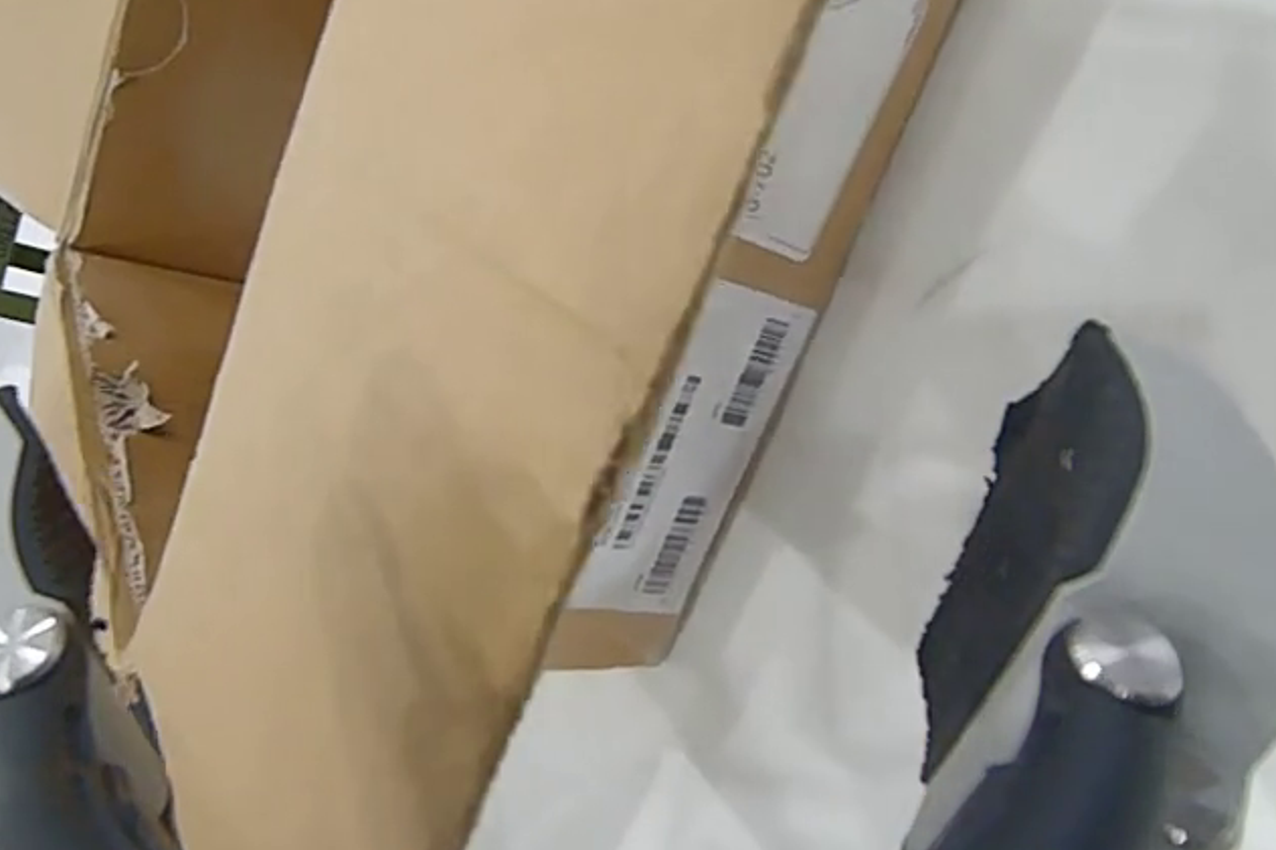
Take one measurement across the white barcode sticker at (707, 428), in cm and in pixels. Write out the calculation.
Actual size ~ 10.4 cm
Edges: (623, 614), (769, 294)
Size in the image = sqrt((769 - 623)**2 + (614 - 294)**2) = 352 px
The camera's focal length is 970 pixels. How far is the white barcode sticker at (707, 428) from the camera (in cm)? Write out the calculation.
Depth = focal length * actual size / size in the image = 970 * 10.4 / 352 = 28.7 cm
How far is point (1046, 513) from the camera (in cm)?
8.5
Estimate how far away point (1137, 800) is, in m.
0.064
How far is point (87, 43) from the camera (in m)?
0.436
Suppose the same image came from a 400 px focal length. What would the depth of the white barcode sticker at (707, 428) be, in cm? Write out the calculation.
Depth = focal length * actual size / size in the image = 400 * 10.4 / 352 = 11.8 cm
